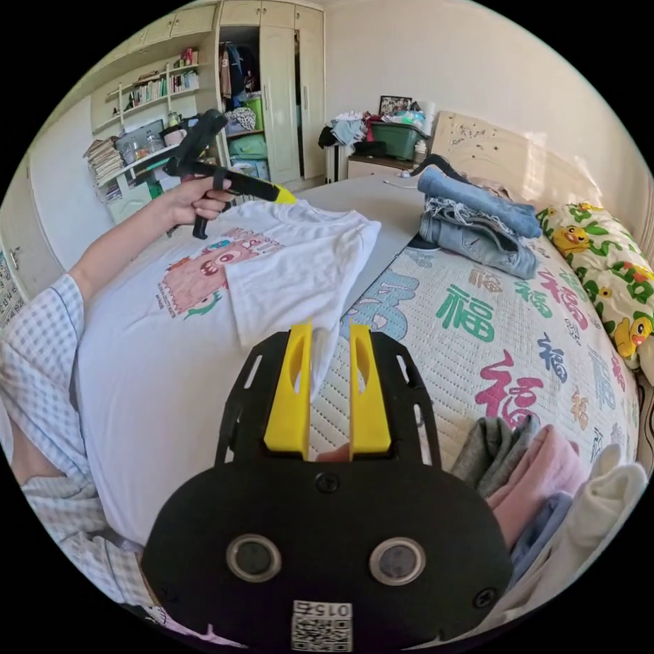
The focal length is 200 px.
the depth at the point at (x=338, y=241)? It's about 40.0 centimetres away.
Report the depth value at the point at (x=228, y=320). Roughly 27.7 centimetres.
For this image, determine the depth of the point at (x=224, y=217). 55.2 centimetres, roughly.
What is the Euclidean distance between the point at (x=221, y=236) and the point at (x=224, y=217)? Estimated: 16.7 centimetres.
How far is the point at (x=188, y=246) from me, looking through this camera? Approximately 44.0 centimetres.
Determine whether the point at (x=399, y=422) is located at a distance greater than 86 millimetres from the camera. no
